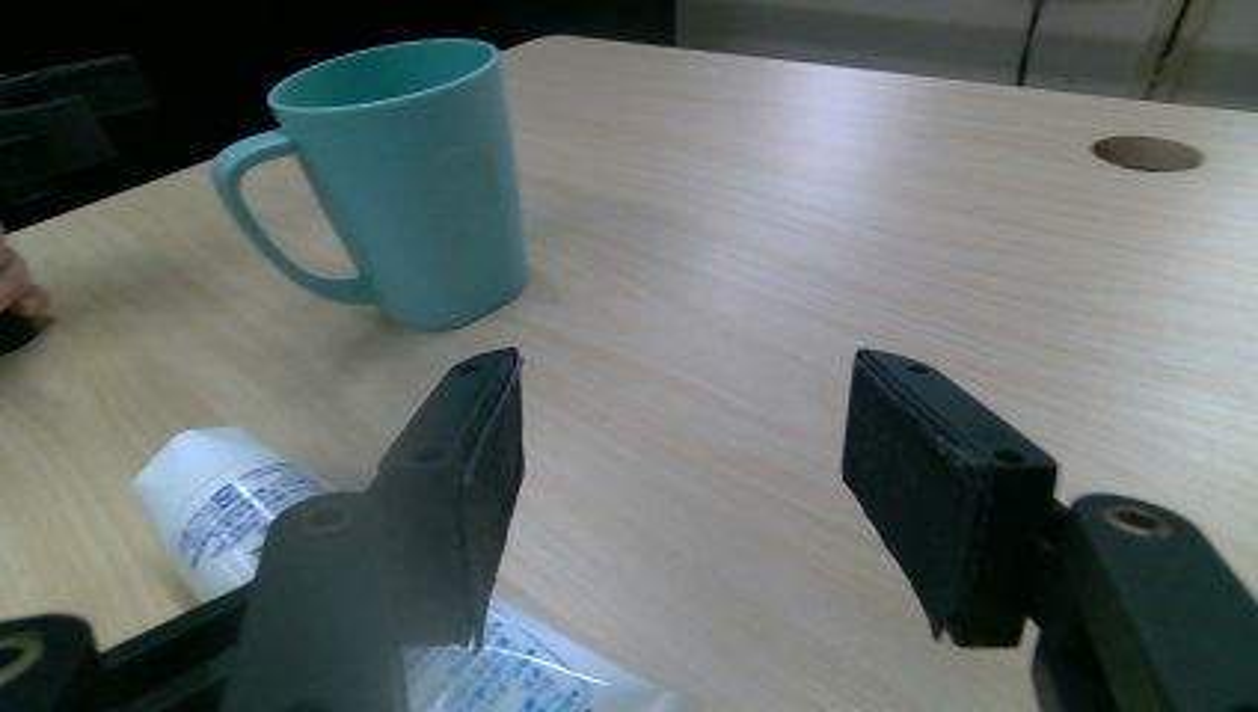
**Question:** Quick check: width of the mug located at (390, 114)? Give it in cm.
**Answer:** Approximately 10.6 cm

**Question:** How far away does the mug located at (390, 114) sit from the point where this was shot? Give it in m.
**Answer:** Approximately 0.219 m

